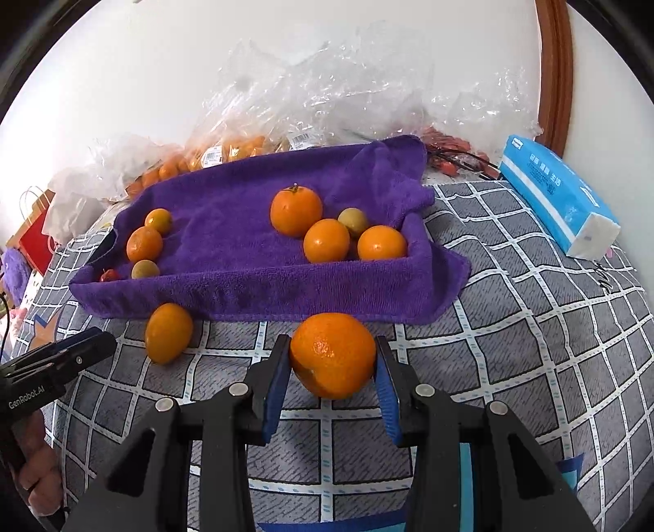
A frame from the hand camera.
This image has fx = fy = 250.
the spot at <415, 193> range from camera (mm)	165
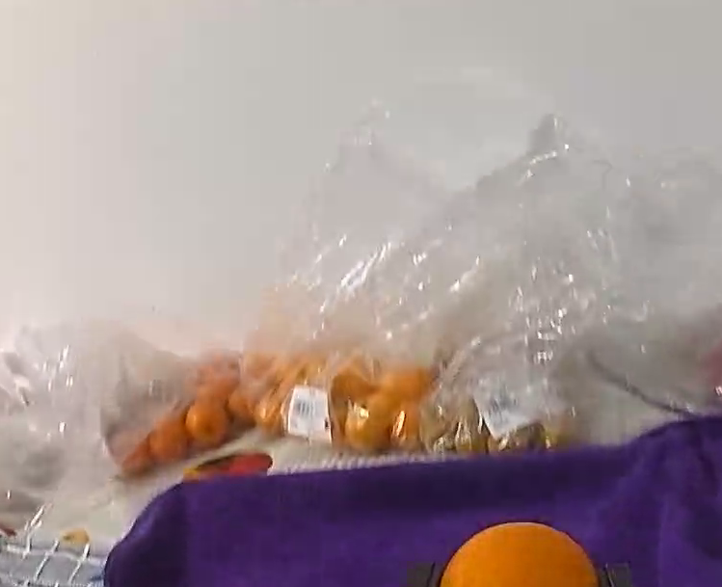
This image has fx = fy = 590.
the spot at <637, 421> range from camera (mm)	327
